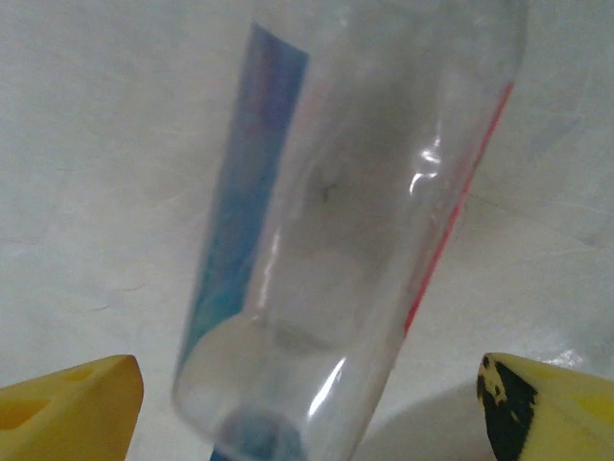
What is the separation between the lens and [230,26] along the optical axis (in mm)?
117

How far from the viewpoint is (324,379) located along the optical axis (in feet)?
0.47

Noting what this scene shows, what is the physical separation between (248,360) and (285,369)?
0.01 metres

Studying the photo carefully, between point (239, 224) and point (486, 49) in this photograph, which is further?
point (239, 224)

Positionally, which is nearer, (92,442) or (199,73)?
(92,442)

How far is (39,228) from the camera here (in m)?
0.16

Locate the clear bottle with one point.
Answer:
(365,211)

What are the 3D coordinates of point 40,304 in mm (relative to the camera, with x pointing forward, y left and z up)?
(169, 118, -33)

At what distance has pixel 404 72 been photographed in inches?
4.32

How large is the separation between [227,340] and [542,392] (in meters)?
0.11

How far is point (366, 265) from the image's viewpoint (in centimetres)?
12.9

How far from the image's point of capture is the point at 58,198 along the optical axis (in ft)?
0.49

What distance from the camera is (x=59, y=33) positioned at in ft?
0.43

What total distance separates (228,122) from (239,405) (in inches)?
4.39

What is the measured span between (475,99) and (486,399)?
80 mm

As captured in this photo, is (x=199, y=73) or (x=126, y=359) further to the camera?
(x=199, y=73)

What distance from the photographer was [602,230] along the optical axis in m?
0.11

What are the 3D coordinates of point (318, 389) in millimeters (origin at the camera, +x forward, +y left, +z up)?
(143, -6, -60)
